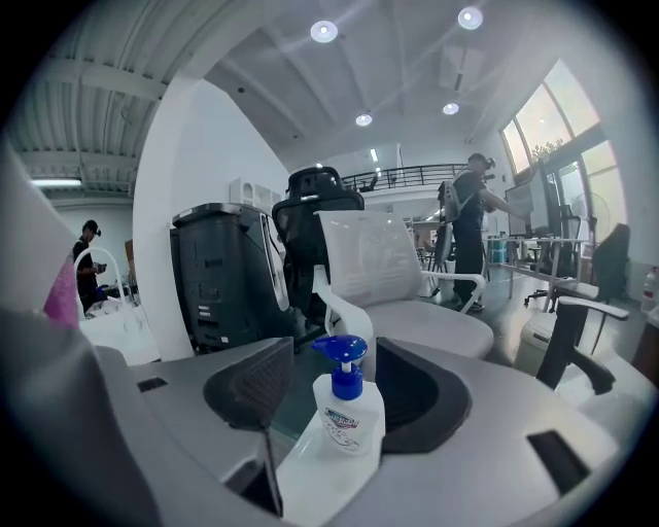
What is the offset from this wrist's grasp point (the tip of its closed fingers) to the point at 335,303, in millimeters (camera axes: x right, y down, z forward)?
(19, 40, 257)

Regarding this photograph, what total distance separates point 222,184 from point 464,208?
291.9cm

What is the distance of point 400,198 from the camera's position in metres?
4.890

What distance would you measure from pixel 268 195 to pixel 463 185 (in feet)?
8.939

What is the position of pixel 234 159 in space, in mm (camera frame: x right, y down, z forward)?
(-1517, -1661, 1963)

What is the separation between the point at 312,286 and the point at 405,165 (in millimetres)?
6316

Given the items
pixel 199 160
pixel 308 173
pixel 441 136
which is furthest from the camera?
pixel 441 136

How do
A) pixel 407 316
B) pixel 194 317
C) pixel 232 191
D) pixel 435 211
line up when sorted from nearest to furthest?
pixel 407 316, pixel 194 317, pixel 232 191, pixel 435 211

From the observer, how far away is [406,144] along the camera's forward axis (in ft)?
15.171

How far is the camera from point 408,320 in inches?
20.25

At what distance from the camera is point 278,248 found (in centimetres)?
131.6

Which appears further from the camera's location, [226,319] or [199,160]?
[199,160]

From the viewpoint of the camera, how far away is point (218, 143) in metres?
1.666

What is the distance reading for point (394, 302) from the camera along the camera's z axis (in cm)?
70.3

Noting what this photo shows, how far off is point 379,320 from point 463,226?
1.311 metres

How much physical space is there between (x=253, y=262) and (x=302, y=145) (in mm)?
6301

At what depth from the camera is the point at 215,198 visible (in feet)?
5.807

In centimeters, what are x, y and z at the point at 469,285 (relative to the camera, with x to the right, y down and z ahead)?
(140.6, 22.0, 126.8)

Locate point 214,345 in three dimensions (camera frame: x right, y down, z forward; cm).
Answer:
(-71.0, 50.2, 76.6)

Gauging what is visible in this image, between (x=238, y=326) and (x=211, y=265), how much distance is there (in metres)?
0.375

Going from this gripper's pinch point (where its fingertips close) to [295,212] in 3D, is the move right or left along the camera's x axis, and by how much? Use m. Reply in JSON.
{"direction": "left", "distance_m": 0.176}

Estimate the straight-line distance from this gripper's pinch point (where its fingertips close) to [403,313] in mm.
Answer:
581

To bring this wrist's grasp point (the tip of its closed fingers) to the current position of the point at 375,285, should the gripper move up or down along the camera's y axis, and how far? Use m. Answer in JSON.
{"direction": "down", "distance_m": 0.040}

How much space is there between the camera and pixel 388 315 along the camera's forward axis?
1.899ft

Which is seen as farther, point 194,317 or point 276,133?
point 276,133

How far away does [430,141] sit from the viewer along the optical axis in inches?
160.02

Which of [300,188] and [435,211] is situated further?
[435,211]
